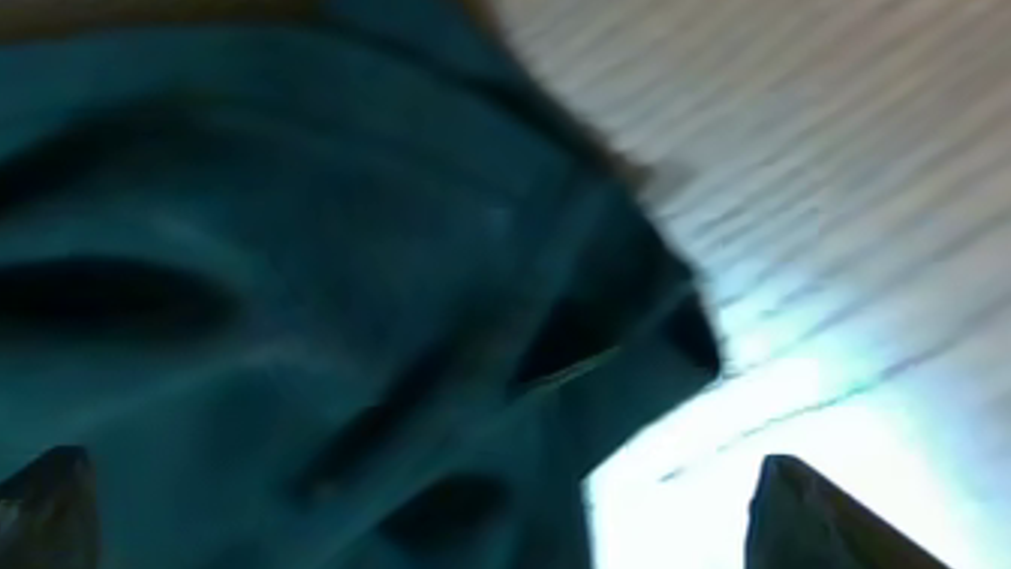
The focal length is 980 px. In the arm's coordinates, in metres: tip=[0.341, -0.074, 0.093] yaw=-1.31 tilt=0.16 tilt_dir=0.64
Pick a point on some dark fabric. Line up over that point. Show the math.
Dark fabric: at (275, 266)
Going straight down, the gripper lands at: (459, 204)
Error right in the image ≈ -0.036 m
Error up in the image ≈ -0.012 m
Image right, in the arm's axes = (cos(yaw), sin(yaw)) = (cos(-1.31), sin(-1.31)) = (0.258, -0.966)
Image up, in the arm's axes = (-sin(yaw), cos(yaw)) = (0.966, 0.258)
Move = error right × image right + error up × image up = -0.036 × (0.258, -0.966) + (-0.012) × (0.966, 0.258) = (-0.021, 0.032) m
Target = tip + move = (0.341, -0.074) + (-0.021, 0.032) = (0.320, -0.042) m
Length of the move = √((-0.021)² + 0.032²) = 0.038 m
Lined up to begin with (within 0.02 m)? 0.038 ≥ 0.02, so no
